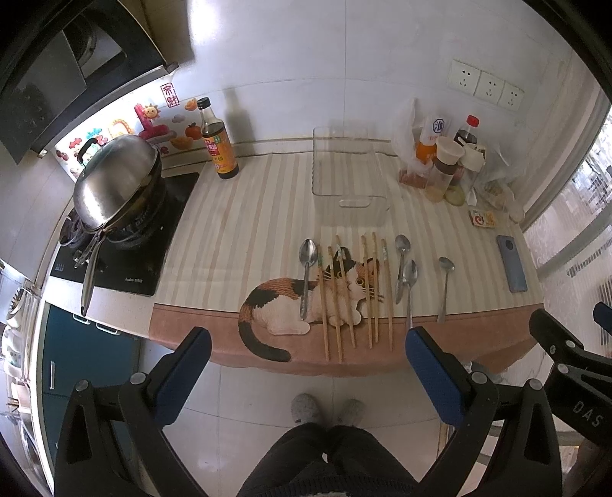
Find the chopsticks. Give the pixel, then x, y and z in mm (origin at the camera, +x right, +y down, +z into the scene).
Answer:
[388,286], at (160, 55, 445)

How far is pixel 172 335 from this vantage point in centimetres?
41.7

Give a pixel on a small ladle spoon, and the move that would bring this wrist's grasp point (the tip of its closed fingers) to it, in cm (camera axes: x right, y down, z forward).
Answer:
(445, 287), offset (29.0, 2.4, 30.4)

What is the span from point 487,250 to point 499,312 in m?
0.16

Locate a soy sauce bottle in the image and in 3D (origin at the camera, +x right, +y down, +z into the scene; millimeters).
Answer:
(218, 142), at (-225, -294, 504)

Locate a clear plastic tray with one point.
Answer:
(346, 172)

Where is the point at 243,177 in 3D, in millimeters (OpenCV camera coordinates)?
(-181, -229, 614)

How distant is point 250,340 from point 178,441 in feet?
3.97

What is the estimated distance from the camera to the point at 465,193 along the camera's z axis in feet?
1.74

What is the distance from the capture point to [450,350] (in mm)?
376

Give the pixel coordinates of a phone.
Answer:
(511, 264)

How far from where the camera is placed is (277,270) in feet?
1.56

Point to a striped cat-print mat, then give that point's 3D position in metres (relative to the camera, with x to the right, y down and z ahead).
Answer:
[237,245], at (-0.159, -0.032, 0.510)

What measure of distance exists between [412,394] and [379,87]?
1.31m

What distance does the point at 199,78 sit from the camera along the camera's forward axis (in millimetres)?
421

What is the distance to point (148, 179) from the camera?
0.44 meters

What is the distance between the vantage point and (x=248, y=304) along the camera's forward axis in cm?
44.6

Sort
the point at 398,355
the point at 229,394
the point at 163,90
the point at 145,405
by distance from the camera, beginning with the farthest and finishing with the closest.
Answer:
the point at 229,394
the point at 163,90
the point at 398,355
the point at 145,405

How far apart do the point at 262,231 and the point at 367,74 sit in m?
0.47

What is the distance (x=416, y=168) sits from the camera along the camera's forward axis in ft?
1.76

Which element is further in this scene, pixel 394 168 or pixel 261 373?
pixel 261 373

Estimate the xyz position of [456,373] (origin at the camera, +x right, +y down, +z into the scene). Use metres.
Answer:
(0.055, 0.043, 0.067)

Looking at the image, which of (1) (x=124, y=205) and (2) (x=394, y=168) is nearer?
(1) (x=124, y=205)
